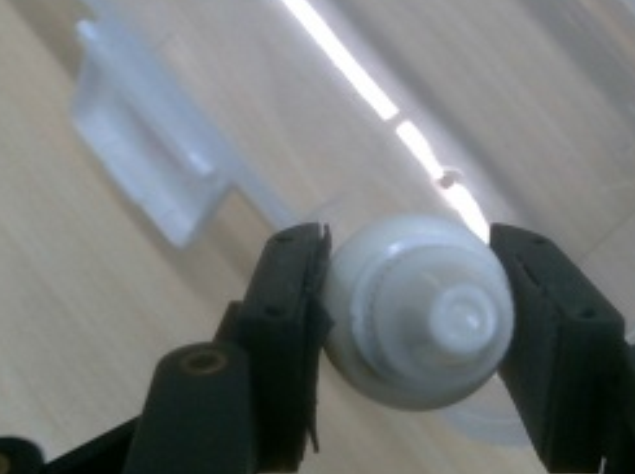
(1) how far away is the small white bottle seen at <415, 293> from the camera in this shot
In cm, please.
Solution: about 8cm
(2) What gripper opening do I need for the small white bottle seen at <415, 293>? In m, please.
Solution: about 0.03m
